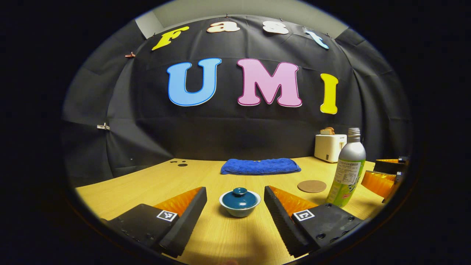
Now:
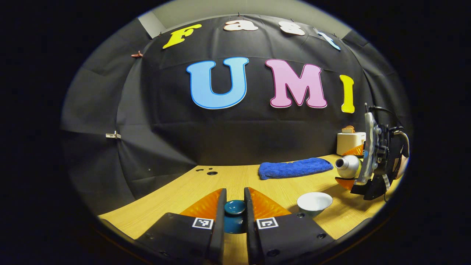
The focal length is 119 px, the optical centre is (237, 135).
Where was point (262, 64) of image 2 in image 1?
[234, 63]
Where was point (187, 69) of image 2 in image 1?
[168, 70]
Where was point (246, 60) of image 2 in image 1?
[219, 61]
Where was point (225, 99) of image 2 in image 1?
[196, 97]
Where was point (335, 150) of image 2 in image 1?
[313, 153]
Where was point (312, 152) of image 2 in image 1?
[285, 153]
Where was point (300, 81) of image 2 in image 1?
[272, 79]
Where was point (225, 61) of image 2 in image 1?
[200, 62]
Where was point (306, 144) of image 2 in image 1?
[277, 143]
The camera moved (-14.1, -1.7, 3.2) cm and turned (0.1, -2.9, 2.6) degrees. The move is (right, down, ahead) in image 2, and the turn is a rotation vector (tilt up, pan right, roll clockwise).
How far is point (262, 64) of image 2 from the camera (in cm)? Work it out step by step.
Match in image 1: (234, 63)
Lens distortion: too large to triangulate
Depth by eye ≈ 53.6 cm
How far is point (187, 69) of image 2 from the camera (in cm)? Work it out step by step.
Match in image 1: (168, 70)
Lens distortion: too large to triangulate
Depth by eye ≈ 52.2 cm
